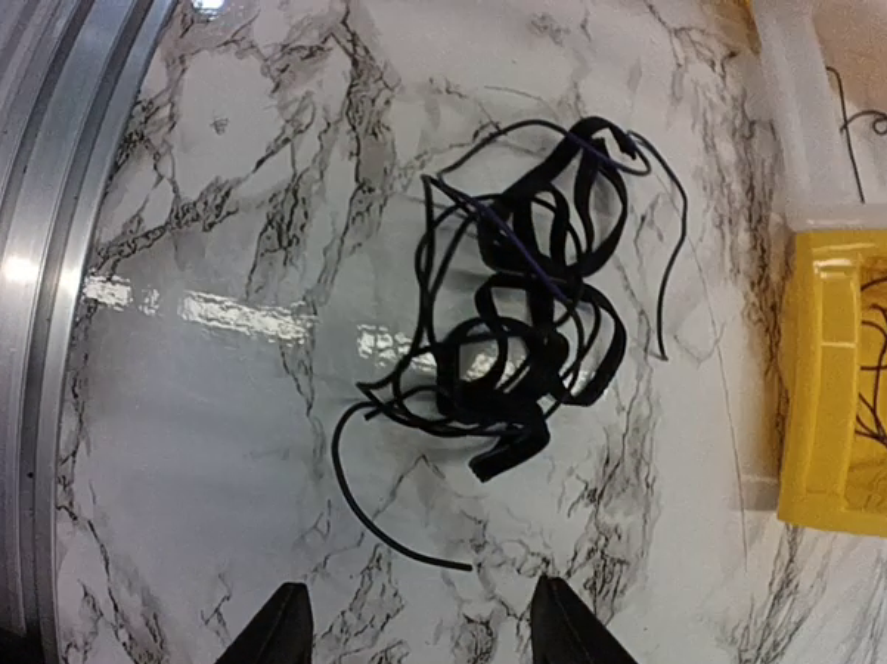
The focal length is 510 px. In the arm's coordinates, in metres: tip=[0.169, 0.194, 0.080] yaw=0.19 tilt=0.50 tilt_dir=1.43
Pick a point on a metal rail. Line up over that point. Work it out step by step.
Metal rail: at (19, 294)
Where the gripper would land: (383, 511)
Offset right in the picture ~ -0.132 m
Offset up in the picture ~ 0.074 m
Picture right, in the arm's axes = (cos(yaw), sin(yaw)) = (cos(0.19), sin(0.19)) = (0.982, 0.189)
Picture up, in the arm's axes = (-sin(yaw), cos(yaw)) = (-0.189, 0.982)
Move = offset right * picture right + offset up * picture up = -0.132 * (0.982, 0.189) + 0.074 * (-0.189, 0.982) = (-0.144, 0.048) m
New position = tip + move = (0.169, 0.194) + (-0.144, 0.048) = (0.025, 0.242) m
Distance to move = sqrt((-0.144)**2 + 0.048**2) = 0.152 m
Lined up before moving (within 0.02 m)? 0.152 >= 0.02, so no
